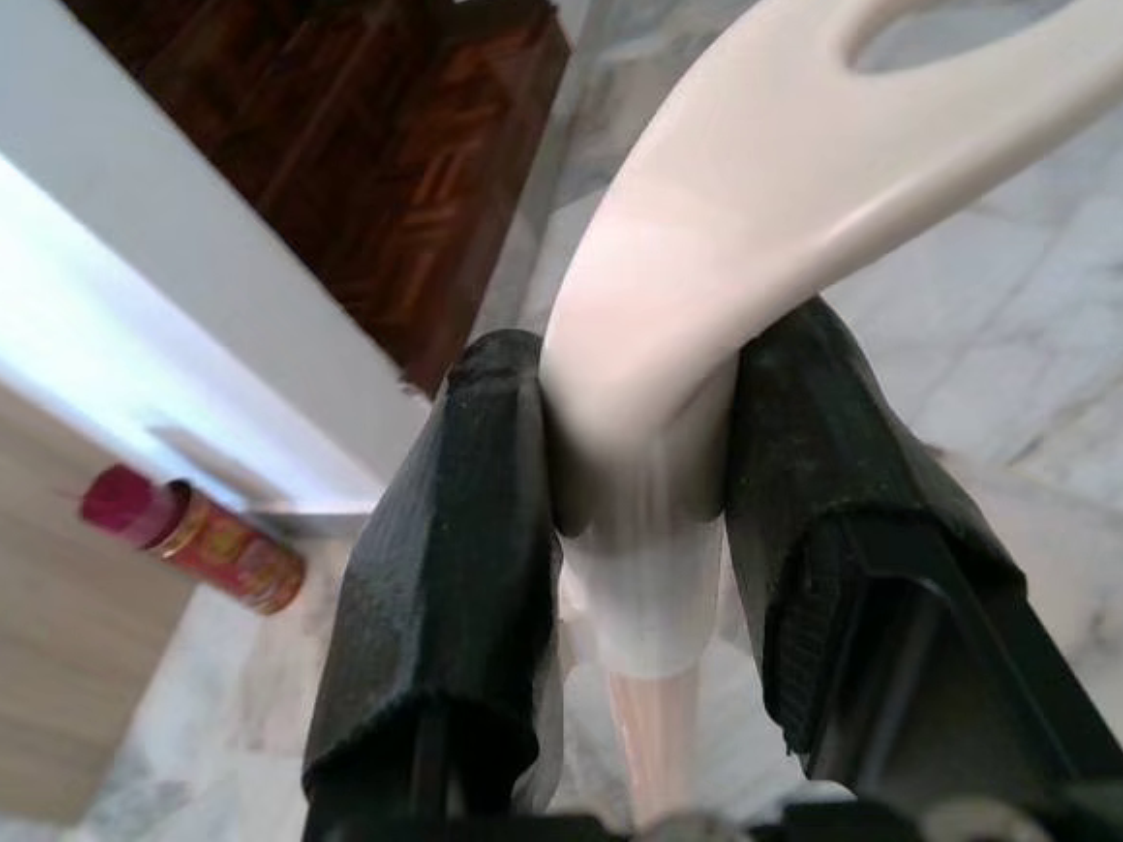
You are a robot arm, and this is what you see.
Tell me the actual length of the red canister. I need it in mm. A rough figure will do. Somewhere around 307 mm.
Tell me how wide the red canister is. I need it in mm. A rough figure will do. Around 85 mm, I'd say.
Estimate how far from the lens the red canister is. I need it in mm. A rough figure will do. Looks like 949 mm.
